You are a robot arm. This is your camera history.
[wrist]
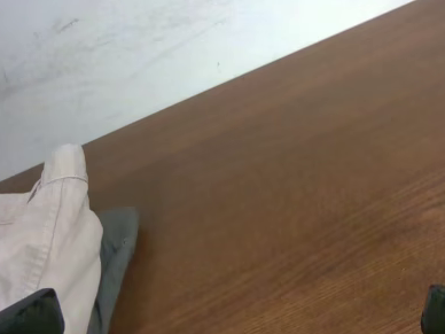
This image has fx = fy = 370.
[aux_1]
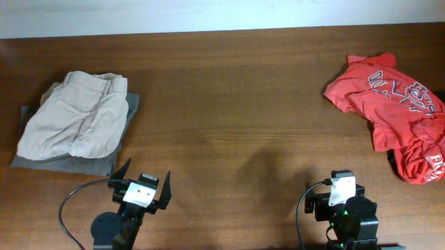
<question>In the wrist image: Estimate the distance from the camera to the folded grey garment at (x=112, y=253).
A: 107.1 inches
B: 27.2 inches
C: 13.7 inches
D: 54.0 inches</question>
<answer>C</answer>
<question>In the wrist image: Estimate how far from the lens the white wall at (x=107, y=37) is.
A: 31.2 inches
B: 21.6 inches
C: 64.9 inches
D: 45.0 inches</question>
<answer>B</answer>
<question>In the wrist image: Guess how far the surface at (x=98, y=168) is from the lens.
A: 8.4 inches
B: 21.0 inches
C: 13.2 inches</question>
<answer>B</answer>
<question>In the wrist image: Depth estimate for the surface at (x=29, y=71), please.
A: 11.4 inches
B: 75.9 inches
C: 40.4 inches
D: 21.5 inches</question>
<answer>D</answer>
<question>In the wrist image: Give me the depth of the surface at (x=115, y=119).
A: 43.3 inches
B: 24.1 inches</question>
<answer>B</answer>
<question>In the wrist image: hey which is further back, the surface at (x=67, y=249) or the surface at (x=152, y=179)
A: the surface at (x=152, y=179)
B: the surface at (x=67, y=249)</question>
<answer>A</answer>
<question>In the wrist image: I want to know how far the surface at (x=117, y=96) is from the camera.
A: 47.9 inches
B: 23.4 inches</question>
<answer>B</answer>
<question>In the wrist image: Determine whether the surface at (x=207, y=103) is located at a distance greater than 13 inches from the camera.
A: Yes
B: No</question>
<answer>A</answer>
